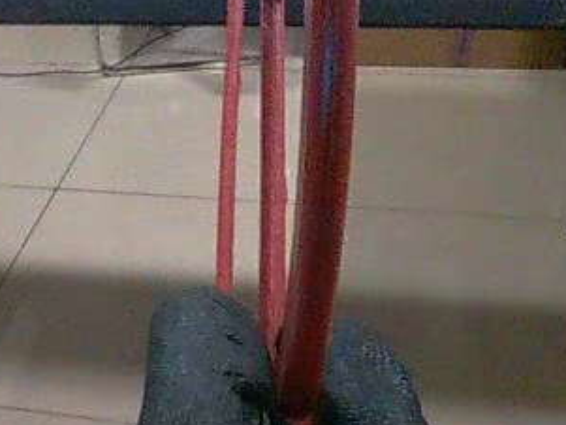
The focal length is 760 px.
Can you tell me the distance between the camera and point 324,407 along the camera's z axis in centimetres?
7.1

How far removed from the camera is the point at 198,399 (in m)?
0.07

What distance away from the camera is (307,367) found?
2.78 inches

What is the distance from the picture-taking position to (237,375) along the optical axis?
0.07 m

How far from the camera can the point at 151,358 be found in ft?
0.25

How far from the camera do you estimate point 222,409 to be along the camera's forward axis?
2.55 inches

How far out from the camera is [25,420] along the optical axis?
1001 millimetres

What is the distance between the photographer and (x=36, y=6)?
1.404 ft

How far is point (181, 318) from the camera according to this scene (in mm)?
80

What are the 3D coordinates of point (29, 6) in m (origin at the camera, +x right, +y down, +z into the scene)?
(-0.143, -0.115, 0.428)
